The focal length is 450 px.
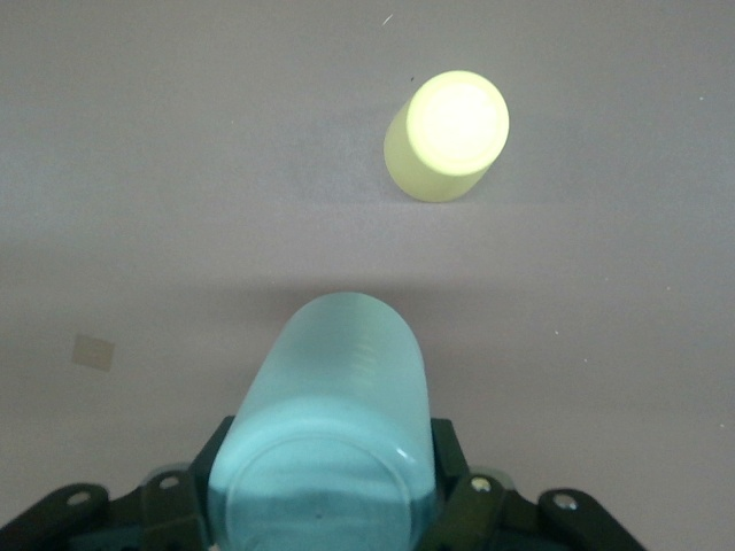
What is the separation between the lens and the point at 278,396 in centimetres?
11.8

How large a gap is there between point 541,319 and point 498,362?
0.149 ft

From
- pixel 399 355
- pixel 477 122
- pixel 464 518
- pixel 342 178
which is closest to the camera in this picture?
pixel 464 518

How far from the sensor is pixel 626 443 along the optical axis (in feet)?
1.138

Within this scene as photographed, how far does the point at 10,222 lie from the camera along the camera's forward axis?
0.325 metres

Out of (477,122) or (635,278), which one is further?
(635,278)

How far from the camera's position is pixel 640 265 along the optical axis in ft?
1.090

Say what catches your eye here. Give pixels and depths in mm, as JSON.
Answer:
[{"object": "pale green cup", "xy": [327, 436], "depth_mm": 109}]

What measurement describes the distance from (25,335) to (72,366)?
42mm

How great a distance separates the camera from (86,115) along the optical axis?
0.317 metres

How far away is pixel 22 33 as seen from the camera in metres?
0.311

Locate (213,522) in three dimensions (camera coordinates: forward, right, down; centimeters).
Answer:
(11.5, -4.1, 6.4)

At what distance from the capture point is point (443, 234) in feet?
1.079

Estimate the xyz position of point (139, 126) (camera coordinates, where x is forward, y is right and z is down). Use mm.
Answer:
(318, -167, -109)

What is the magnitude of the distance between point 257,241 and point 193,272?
0.054m

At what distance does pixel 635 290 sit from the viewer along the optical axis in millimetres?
334

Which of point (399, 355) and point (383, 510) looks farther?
point (399, 355)

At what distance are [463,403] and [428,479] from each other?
24.0 cm
